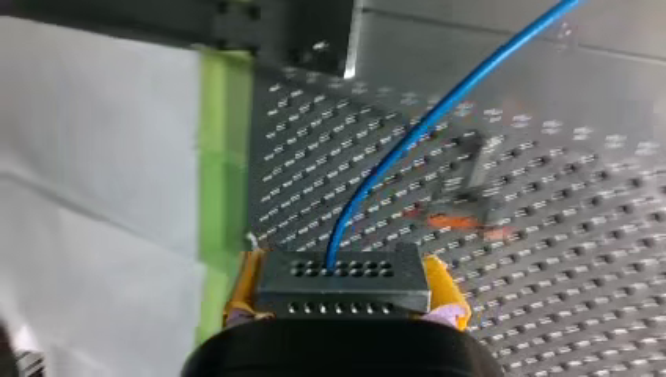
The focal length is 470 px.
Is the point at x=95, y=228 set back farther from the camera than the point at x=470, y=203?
yes
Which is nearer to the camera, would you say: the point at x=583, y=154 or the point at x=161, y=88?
the point at x=583, y=154
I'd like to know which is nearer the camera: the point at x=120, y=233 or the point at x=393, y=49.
the point at x=393, y=49
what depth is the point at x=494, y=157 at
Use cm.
34.7 cm
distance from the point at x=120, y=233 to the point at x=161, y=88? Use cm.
17.6 cm
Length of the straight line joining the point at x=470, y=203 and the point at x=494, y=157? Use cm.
3.9 cm
